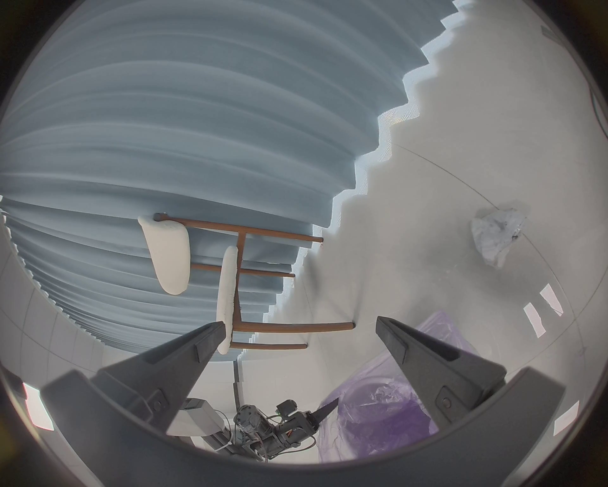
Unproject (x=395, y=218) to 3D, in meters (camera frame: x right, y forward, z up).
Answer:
(0.286, 0.469, 0.078)

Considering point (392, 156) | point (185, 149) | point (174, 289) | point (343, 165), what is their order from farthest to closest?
1. point (174, 289)
2. point (343, 165)
3. point (392, 156)
4. point (185, 149)

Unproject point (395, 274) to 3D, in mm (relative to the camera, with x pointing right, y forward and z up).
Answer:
(272, 440, -92)

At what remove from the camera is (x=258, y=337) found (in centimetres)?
154.2

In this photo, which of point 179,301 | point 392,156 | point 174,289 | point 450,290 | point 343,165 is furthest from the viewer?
point 179,301

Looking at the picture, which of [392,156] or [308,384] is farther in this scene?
[308,384]

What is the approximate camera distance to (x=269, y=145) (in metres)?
0.446

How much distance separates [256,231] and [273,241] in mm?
116

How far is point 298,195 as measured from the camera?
655mm

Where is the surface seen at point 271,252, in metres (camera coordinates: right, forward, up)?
(-0.174, 0.881, -0.050)

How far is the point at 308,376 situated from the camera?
2.339 feet

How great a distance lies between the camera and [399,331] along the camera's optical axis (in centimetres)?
7.2

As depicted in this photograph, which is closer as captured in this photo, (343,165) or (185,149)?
(185,149)

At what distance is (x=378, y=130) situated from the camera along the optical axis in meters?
0.494

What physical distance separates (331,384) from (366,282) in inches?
18.77

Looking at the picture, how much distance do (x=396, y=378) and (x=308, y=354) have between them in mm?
705

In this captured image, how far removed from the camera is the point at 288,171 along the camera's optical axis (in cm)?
55.2

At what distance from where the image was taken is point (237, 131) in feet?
1.322

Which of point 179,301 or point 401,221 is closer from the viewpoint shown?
point 401,221

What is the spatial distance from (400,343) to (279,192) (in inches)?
24.40

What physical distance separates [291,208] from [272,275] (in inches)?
18.17

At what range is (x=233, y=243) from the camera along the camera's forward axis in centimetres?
79.9

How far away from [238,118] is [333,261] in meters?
0.643
